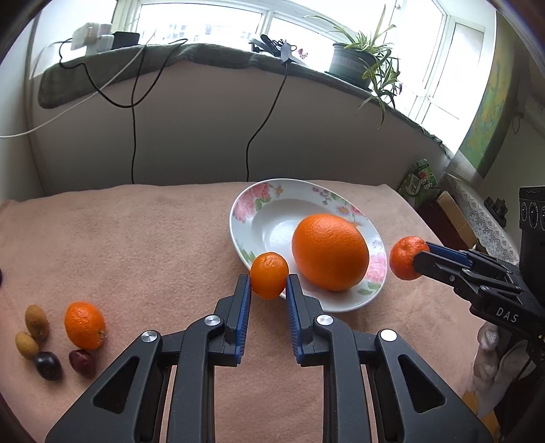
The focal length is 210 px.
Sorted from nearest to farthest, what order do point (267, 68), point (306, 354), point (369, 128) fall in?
point (306, 354), point (267, 68), point (369, 128)

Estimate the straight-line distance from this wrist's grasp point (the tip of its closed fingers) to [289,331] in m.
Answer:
0.063

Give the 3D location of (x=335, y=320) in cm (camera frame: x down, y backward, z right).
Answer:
(3.9, -7.7, 2.7)

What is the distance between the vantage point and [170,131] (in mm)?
322

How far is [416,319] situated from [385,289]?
5.9 cm

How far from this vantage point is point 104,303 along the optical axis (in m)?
0.128

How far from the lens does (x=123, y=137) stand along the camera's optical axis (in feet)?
0.941

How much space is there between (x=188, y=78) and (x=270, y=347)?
0.391 metres

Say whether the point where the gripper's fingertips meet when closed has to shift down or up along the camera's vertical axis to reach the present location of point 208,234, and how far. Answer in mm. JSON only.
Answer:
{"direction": "up", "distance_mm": 26}

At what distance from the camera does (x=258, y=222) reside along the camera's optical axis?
225 millimetres

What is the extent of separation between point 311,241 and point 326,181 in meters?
0.228

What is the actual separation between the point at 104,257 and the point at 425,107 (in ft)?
7.644

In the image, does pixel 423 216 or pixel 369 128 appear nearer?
pixel 369 128

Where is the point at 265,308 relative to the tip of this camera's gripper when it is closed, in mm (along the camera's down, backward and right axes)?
(36, -42, -3)

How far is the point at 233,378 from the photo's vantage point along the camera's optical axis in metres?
0.122

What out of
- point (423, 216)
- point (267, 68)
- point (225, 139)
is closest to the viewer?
point (267, 68)

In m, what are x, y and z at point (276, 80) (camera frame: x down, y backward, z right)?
(-0.277, -0.329, 0.016)

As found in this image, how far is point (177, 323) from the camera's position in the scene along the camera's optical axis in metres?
0.142

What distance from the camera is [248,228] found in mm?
206

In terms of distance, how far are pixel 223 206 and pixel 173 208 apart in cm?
6.1

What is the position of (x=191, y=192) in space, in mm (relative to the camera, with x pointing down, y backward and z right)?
(-44, -256, -99)

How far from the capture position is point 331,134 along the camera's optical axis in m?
0.463

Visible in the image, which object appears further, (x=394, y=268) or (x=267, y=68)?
(x=267, y=68)

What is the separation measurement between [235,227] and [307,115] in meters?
0.342

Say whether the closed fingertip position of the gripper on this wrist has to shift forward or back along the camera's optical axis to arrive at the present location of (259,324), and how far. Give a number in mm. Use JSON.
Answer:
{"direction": "forward", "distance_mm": 30}

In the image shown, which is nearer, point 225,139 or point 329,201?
point 329,201

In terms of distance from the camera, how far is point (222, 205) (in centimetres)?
25.4
